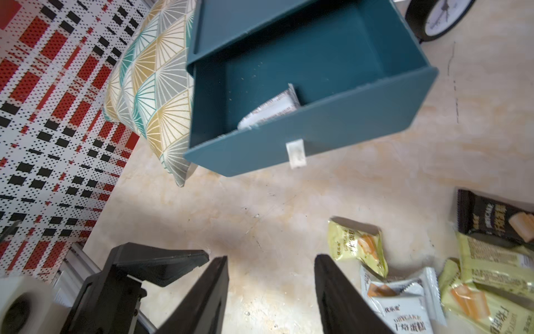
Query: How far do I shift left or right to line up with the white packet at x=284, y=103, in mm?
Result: Something like 14 mm right.
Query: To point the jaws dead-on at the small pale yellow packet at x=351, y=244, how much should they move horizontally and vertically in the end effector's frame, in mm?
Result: Move 111 mm right and 116 mm down.
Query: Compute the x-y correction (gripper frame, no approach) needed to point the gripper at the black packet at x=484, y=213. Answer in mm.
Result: Move 254 mm right and 59 mm down.
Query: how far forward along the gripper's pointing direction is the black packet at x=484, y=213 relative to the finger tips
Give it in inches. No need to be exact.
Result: 4 in forward.
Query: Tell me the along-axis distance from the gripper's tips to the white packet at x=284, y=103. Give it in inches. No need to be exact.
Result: Something like 5 in.
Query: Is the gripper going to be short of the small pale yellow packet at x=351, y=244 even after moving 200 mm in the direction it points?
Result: No
